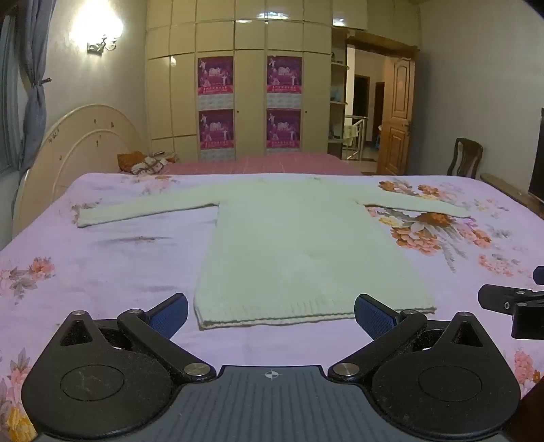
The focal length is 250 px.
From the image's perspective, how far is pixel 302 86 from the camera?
2562 mm

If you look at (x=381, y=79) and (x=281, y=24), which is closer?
(x=281, y=24)

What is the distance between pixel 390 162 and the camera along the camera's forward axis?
137.54 inches

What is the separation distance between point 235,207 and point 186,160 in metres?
2.51

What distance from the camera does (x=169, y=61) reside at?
2157 mm

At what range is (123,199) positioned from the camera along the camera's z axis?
66.0cm

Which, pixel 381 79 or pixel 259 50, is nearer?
pixel 259 50

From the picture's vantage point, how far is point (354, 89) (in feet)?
16.60

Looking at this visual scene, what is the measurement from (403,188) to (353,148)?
4.59 m

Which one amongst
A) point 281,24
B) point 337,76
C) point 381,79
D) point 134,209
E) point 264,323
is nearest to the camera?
point 264,323

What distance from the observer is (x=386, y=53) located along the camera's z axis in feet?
9.42

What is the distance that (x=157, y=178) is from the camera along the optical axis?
79.8 cm

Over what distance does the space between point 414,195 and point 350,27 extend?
290.6 centimetres

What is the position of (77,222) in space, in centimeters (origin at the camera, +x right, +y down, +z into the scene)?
(-51.5, -4.3, 52.7)

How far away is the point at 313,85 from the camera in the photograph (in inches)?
101.15

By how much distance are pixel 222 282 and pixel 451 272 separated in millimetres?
421

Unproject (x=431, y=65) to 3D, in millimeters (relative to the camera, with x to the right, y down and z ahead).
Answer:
(2074, -2257, 2271)

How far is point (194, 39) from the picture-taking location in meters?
2.07

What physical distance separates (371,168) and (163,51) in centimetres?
378.2

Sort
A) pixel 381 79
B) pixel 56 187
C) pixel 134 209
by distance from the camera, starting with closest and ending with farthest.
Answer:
pixel 134 209 < pixel 56 187 < pixel 381 79

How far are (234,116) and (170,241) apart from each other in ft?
8.43

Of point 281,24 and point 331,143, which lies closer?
point 281,24

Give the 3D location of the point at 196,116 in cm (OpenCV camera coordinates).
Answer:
(-86.8, -138.2, 256.1)
